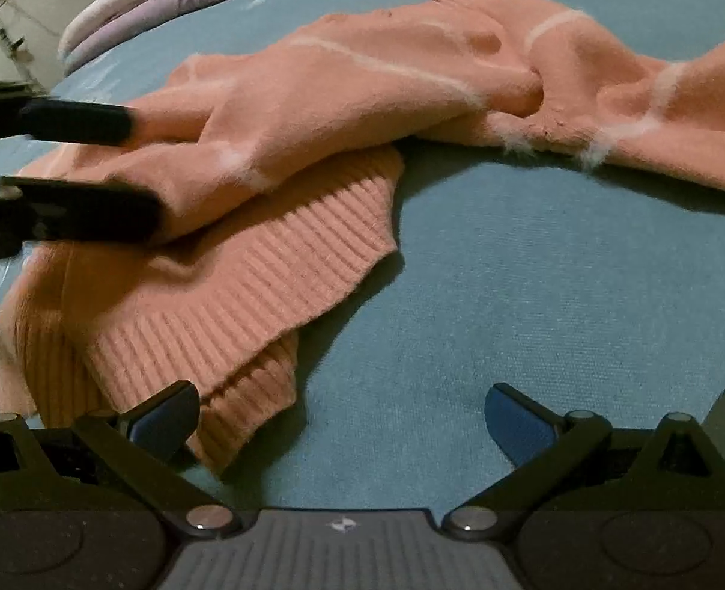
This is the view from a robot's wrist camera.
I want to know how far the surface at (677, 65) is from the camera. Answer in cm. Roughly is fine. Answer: 17 centimetres
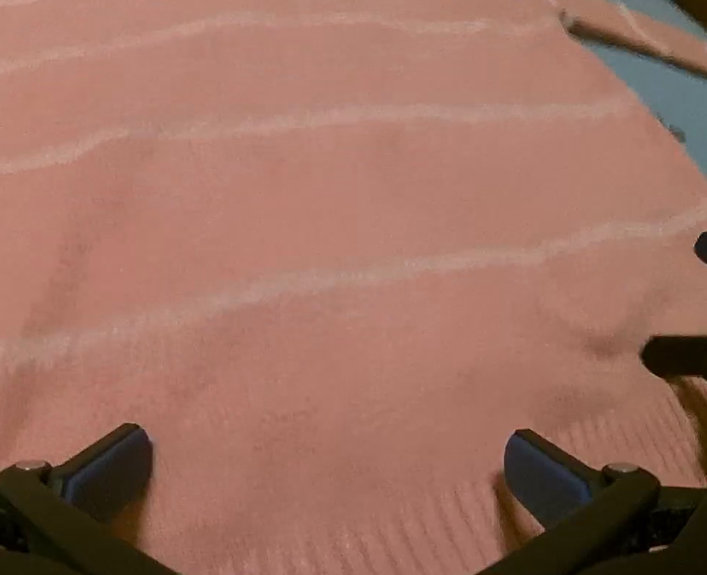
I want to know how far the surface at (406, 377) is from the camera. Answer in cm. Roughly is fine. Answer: 18 centimetres
